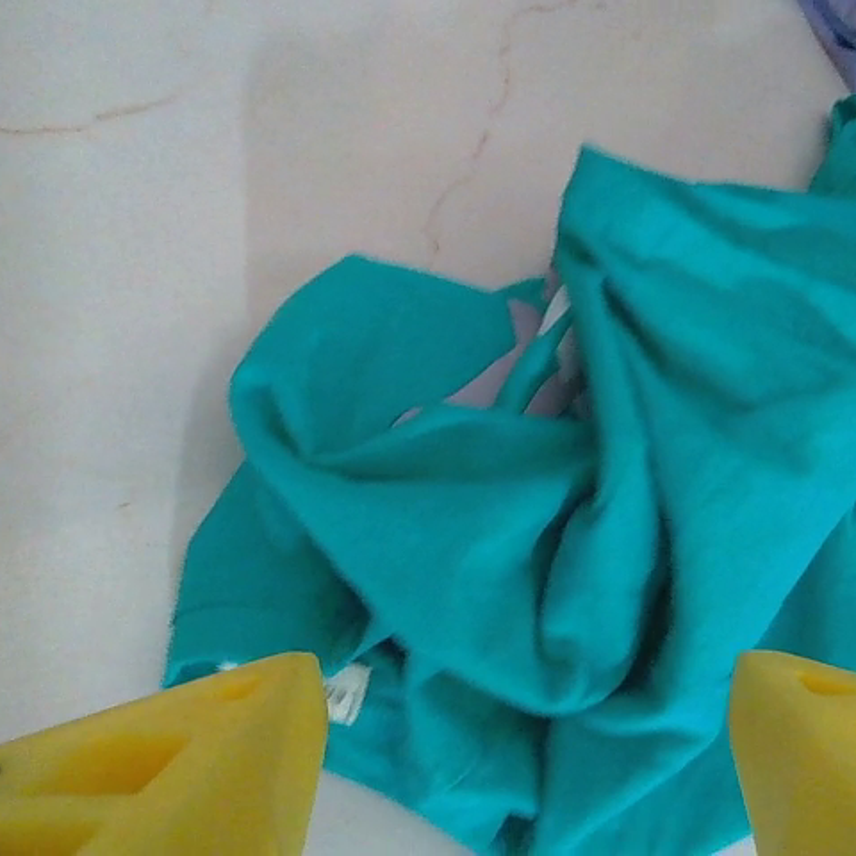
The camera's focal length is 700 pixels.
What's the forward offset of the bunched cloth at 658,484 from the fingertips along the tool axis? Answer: 0.086 metres
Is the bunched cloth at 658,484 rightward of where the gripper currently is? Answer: yes
